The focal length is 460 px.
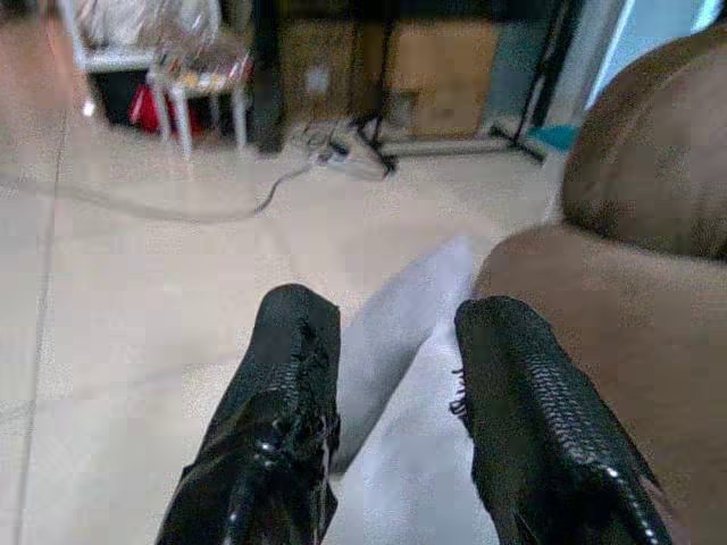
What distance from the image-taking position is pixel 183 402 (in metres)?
0.837

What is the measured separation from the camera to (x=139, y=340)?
0.937 m

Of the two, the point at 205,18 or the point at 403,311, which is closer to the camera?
the point at 403,311

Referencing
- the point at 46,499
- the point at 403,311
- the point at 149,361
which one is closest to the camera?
the point at 403,311

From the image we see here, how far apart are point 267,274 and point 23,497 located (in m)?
0.610

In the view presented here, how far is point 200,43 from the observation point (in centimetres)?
144.3

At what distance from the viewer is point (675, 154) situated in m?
0.593

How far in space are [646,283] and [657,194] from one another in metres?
0.150

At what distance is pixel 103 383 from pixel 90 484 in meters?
0.198

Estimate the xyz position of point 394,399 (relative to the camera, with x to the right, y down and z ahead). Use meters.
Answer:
(0.028, 0.127, 0.450)

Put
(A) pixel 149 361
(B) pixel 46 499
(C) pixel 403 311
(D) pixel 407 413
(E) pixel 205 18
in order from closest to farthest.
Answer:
(D) pixel 407 413
(C) pixel 403 311
(B) pixel 46 499
(A) pixel 149 361
(E) pixel 205 18

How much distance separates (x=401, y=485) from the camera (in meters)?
0.374

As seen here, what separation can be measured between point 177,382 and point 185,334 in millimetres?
120

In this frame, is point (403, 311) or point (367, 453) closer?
point (367, 453)

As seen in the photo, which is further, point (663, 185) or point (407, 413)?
point (663, 185)

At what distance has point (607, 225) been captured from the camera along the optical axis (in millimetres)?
648

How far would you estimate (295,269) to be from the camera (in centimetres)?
115.1

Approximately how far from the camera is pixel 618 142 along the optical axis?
1.968 ft

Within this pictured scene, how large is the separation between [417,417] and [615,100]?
486 millimetres

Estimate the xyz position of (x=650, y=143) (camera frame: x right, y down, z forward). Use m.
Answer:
(0.363, -0.159, 0.592)

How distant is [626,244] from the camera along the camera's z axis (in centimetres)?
63.6

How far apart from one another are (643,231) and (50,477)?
37.47 inches

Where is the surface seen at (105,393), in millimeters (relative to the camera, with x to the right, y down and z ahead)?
(-475, 228, 841)
